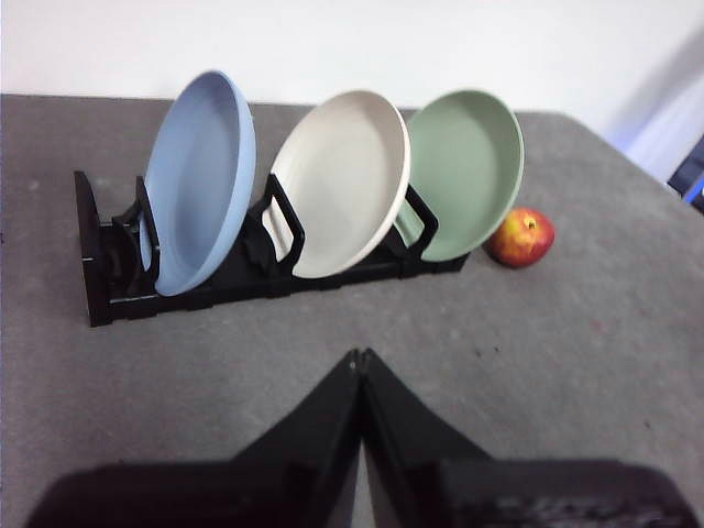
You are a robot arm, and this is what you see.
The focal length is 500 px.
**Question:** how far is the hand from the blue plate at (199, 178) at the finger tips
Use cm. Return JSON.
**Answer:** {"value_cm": 39.6}

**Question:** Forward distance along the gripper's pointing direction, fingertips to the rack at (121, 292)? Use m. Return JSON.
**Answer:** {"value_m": 0.298}

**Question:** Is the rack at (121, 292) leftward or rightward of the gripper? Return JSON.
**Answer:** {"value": "left"}

